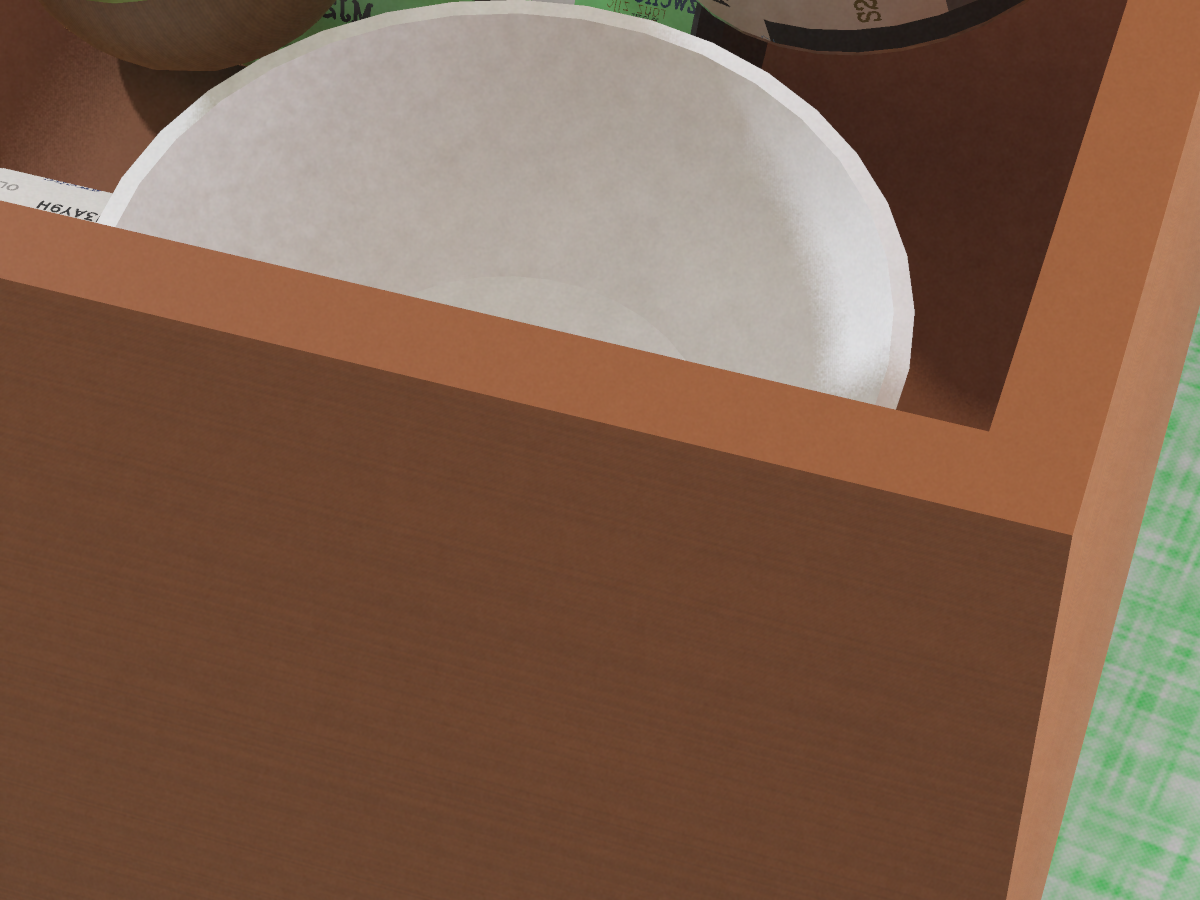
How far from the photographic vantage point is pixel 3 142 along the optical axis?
0.567 metres

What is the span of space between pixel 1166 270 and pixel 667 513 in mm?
86

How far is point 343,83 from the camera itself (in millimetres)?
456

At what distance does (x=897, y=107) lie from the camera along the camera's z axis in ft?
1.879

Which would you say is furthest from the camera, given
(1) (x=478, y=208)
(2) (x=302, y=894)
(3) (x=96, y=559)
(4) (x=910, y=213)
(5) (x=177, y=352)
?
(4) (x=910, y=213)

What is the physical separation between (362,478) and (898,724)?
6.3 centimetres

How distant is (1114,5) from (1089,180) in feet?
0.950

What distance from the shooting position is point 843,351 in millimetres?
433

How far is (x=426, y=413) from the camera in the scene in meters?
0.300

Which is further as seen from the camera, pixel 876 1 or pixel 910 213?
pixel 910 213

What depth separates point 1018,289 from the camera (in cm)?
53.9

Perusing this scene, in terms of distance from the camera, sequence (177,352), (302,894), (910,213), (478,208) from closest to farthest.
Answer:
(177,352) < (302,894) < (478,208) < (910,213)

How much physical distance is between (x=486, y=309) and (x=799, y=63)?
14.4cm

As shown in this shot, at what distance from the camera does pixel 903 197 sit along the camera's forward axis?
21.88 inches

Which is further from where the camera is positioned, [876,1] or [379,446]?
[876,1]

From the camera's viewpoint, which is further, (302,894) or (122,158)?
(122,158)

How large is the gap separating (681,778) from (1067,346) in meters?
0.071

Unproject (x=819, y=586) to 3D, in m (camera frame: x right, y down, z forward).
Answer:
(0.023, 0.014, 0.300)

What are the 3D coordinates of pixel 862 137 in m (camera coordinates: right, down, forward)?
(0.051, -0.061, 0.567)

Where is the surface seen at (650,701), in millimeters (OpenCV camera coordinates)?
(6, 28, 324)

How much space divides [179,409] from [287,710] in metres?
0.051

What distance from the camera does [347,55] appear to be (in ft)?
1.487

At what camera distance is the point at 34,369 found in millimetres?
316
